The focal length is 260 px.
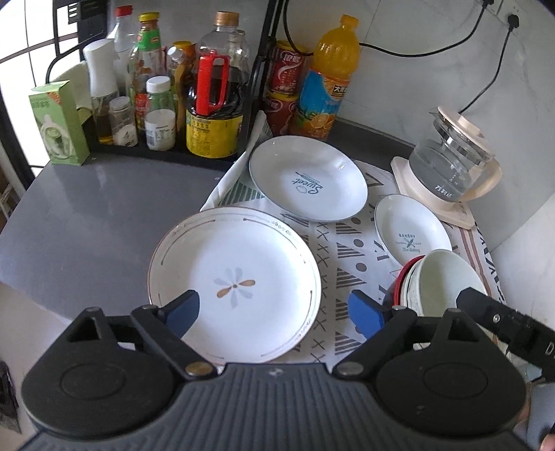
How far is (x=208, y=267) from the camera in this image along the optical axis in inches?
12.38

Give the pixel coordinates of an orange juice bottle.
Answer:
(328,80)

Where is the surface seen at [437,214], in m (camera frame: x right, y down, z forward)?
(0.334, -0.039, 0.455)

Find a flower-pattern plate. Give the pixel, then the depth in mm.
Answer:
(236, 278), 315 mm

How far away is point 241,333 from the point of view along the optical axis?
0.904 ft

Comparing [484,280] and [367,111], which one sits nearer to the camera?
[484,280]

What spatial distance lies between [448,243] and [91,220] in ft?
1.993

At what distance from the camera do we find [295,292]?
31.4cm

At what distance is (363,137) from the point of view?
0.544m

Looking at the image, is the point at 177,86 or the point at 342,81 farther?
the point at 342,81

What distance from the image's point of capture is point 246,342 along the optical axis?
0.879 feet

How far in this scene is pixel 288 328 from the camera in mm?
282

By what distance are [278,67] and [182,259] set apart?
1.209 feet

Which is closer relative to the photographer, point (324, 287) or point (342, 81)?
point (324, 287)

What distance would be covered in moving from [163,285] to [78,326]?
0.212 metres

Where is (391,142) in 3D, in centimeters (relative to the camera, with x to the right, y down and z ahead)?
(28.1, -21.8, 55.1)

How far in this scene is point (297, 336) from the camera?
265 millimetres

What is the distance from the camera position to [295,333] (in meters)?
0.272

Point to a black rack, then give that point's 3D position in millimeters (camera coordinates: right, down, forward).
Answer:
[167, 153], at (-185, -137, 402)

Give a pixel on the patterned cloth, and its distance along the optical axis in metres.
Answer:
(343, 250), 0.377 metres

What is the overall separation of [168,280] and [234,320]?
0.091 m
